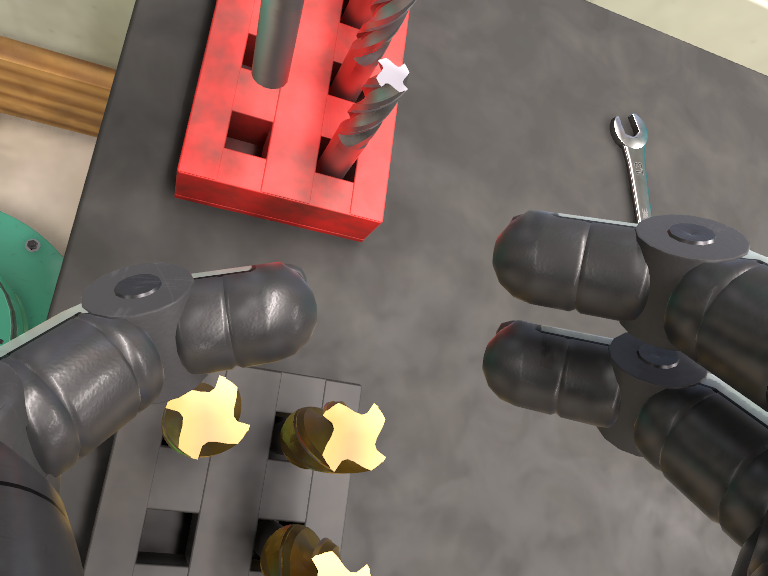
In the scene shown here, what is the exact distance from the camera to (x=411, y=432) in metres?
0.336

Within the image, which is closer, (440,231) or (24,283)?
(440,231)

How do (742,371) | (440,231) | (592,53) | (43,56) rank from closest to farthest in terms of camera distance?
(742,371)
(440,231)
(592,53)
(43,56)

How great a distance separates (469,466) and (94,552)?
191mm

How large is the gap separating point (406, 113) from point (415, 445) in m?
0.200

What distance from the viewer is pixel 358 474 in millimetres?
320

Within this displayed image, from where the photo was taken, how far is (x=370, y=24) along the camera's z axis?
27.9cm

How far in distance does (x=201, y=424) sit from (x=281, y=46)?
15.1 centimetres

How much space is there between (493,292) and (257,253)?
14.4 cm

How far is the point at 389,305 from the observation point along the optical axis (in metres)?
0.348

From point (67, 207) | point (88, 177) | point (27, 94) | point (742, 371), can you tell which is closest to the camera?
point (742, 371)

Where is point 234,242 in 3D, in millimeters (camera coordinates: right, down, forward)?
(-79, -24, 325)

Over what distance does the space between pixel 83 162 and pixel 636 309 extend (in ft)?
4.557

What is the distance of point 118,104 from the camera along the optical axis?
321mm

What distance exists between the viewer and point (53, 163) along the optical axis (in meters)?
1.262

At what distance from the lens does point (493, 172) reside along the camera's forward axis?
395mm

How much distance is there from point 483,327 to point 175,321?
28.2 centimetres

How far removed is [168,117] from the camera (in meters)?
0.329

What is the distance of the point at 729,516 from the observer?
87 millimetres

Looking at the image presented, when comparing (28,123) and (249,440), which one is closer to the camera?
(249,440)

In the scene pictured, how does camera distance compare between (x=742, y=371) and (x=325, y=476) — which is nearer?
(x=742, y=371)

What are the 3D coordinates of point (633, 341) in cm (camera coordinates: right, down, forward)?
(4.4, 0.9, 10.9)

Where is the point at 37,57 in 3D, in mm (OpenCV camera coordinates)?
(-612, -407, 1084)
